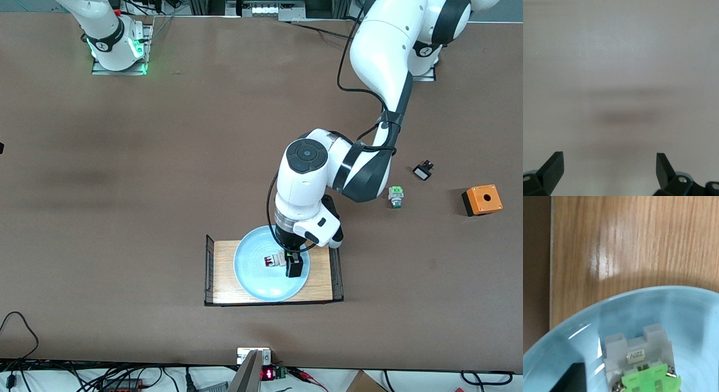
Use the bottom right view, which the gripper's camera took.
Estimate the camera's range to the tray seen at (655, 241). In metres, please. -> Approximately 0.153 metres
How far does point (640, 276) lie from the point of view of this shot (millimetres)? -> Approximately 158 millimetres
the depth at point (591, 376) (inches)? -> Approximately 6.4 inches
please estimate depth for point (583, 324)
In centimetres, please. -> Approximately 14.7 centimetres
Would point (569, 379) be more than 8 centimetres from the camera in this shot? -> Yep
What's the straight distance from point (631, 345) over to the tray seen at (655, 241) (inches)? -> Approximately 2.4 inches
